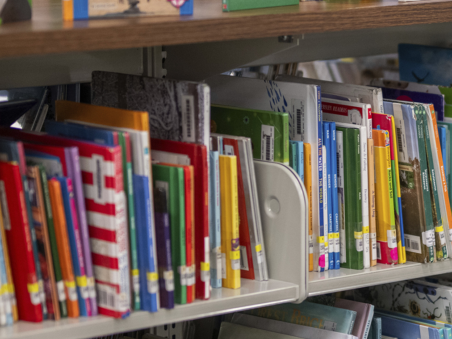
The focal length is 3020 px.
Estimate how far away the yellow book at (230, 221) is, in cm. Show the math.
Edges: (227, 155), (232, 288)
Physical span ~ 18.9 cm
Span in the image = sqrt((232 - 227)**2 + (288 - 155)**2) = 133 px
Distance from the camera = focal length * physical span / span in the image = 3020 * 18.9 / 133 = 429.2 cm
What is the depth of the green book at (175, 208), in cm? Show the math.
Edges: (167, 165), (176, 303)
Physical span ~ 19.3 cm
Span in the image = sqrt((176 - 167)**2 + (303 - 165)**2) = 138 px
Distance from the camera = focal length * physical span / span in the image = 3020 * 19.3 / 138 = 422.4 cm
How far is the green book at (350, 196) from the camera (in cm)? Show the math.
Edges: (347, 127), (357, 269)
Physical span ~ 20.8 cm
Span in the image = sqrt((357 - 347)**2 + (269 - 127)**2) = 142 px
Distance from the camera = focal length * physical span / span in the image = 3020 * 20.8 / 142 = 442.4 cm
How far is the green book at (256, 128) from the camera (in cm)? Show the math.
Edges: (211, 129), (288, 138)
Physical span ~ 11.2 cm
Span in the image = sqrt((288 - 211)**2 + (138 - 129)**2) = 78 px
Distance from the camera = focal length * physical span / span in the image = 3020 * 11.2 / 78 = 433.6 cm
